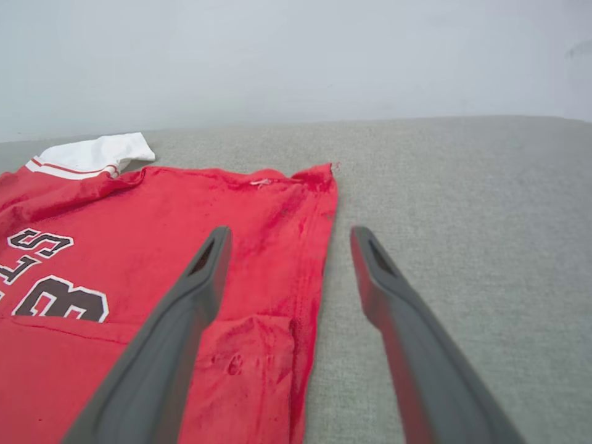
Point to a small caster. No small caster in view, so I can't say.
Give the pixel coordinates of any garment. (171, 209)
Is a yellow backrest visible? No.
